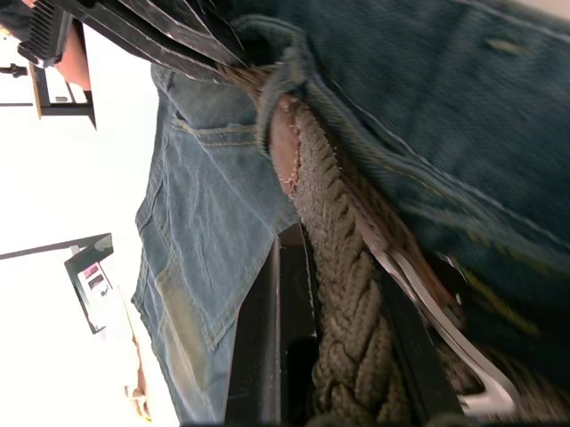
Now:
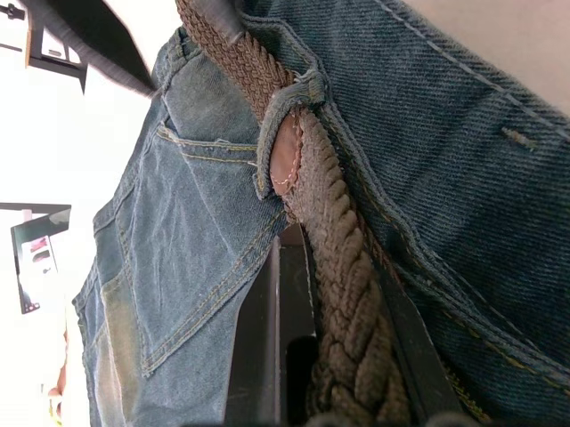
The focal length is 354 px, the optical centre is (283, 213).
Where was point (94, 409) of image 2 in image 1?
[173, 390]
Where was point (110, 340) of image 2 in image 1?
[173, 324]
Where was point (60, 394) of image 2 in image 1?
[143, 394]
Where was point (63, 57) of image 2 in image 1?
[70, 100]
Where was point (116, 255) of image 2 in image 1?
[161, 248]
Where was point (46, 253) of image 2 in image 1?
[100, 277]
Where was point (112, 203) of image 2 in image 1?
[146, 201]
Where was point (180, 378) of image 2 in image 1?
hidden
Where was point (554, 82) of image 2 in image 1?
out of view
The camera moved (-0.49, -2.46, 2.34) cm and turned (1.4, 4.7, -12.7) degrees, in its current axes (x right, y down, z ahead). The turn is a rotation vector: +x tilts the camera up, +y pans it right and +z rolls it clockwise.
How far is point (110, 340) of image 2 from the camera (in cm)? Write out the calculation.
Same point in image 1: (173, 324)
Lens distortion: small
Without the rotation = (173, 324) rotated by (-1.4, -4.7, 12.7) degrees = (116, 306)
Parallax in y = 306 − 340 = -34 px
Pixels from centre = 306 − 213 = 93 px
Depth = (focal length × move down − pixels from centre × move ahead) ÷ parallax = (354 × (-2.46) − 93 × 2.34) ÷ (-34) = (-870.84 − 217.62) ÷ (-34) = -1088.46 ÷ (-34) = 32.0 cm
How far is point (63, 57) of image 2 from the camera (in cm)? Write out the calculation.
Same point in image 1: (70, 100)
Lens distortion: small
Without the rotation = (70, 100) rotated by (-1.4, -4.7, 12.7) degrees = (62, 55)
Parallax in y = 55 − 57 = -2 px, too small to triangulate
Estimated depth ≈ 111.3 cm
